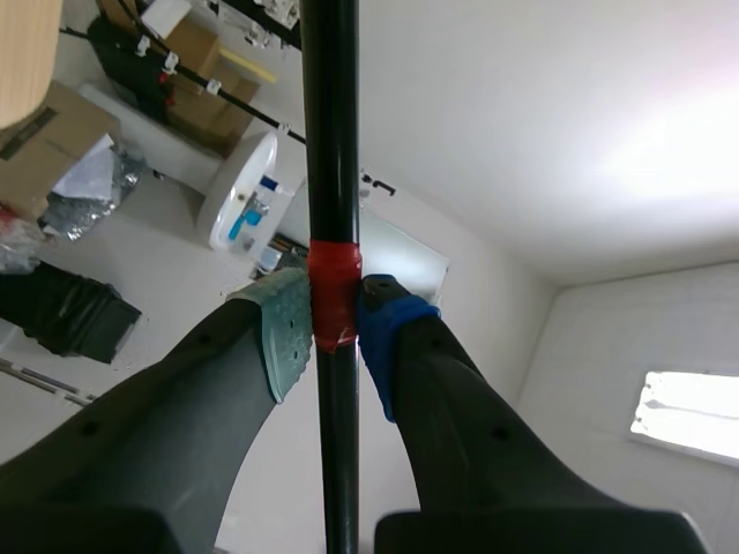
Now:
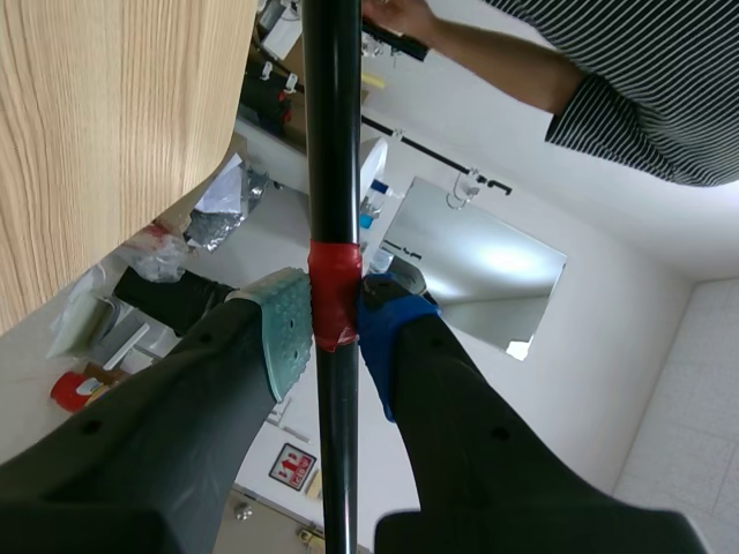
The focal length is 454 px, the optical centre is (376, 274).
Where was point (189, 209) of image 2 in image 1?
[46, 191]
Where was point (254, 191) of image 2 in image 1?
[128, 177]
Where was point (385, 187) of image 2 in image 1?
[274, 184]
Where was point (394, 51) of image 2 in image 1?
[284, 44]
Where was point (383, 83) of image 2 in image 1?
[275, 76]
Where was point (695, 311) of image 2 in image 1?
[558, 312]
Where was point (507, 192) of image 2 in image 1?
[391, 193]
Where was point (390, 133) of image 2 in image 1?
[277, 125]
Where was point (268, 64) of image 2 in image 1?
[145, 39]
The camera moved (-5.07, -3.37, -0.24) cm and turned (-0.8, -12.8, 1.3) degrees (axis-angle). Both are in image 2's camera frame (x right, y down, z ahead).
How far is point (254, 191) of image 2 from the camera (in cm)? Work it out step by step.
In image 1: (128, 177)
Lens distortion: small
Corrected for the turn = (128, 177) rotated by (0.8, 12.8, -1.3) degrees = (245, 183)
Parallax in x = 245 - 254 = -9 px, too small to triangulate
Estimated depth ≈ 197.9 cm
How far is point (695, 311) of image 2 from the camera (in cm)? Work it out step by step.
In image 1: (558, 312)
Lens distortion: small
Corrected for the turn = (558, 312) rotated by (0.8, 12.8, -1.3) degrees = (690, 304)
Parallax in y = 304 - 311 = -7 px, too small to triangulate
Estimated depth ≈ 228.8 cm
